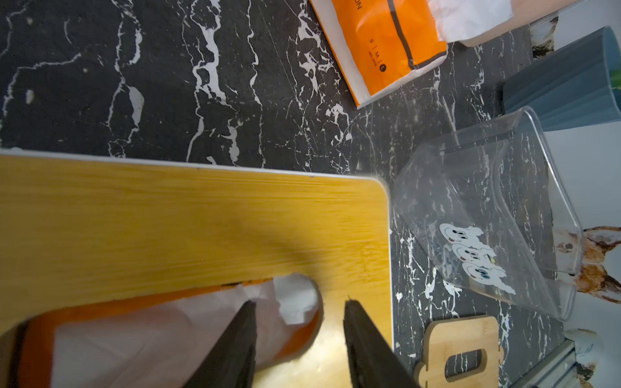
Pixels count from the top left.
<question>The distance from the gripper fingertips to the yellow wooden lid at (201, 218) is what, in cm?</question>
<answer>5.8</answer>
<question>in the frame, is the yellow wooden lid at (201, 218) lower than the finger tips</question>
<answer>no</answer>
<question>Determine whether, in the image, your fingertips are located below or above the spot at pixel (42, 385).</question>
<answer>above</answer>
